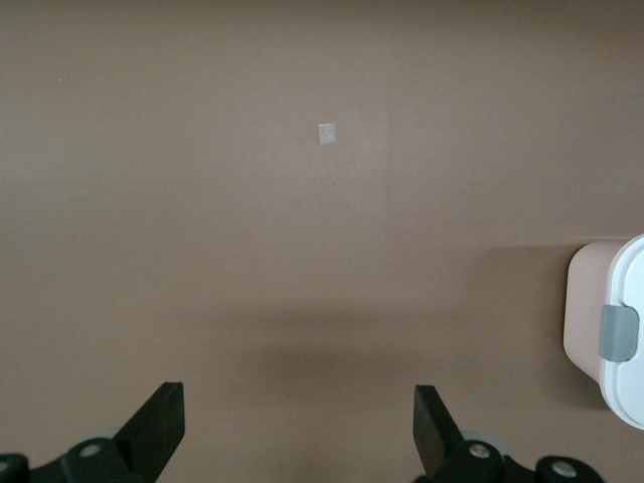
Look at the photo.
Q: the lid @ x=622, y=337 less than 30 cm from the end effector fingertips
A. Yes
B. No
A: B.
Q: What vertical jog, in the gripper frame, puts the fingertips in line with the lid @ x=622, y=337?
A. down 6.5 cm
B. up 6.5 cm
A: A.
